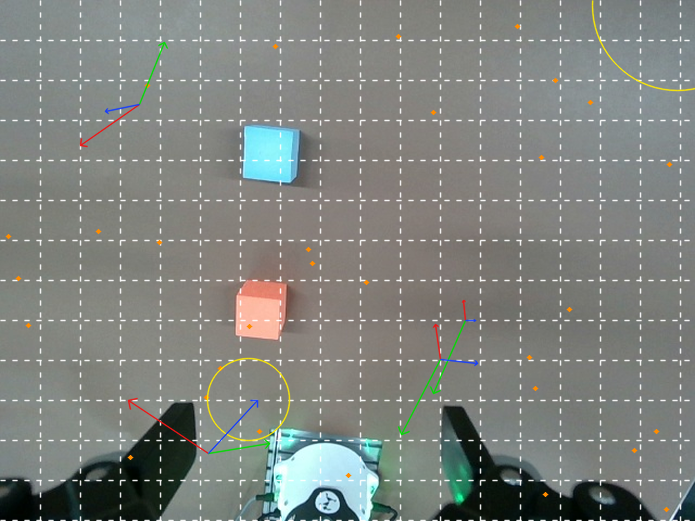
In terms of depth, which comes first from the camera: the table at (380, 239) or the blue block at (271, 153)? The blue block
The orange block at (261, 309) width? Roughly 2.7 inches
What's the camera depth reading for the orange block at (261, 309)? Roughly 22.9 inches
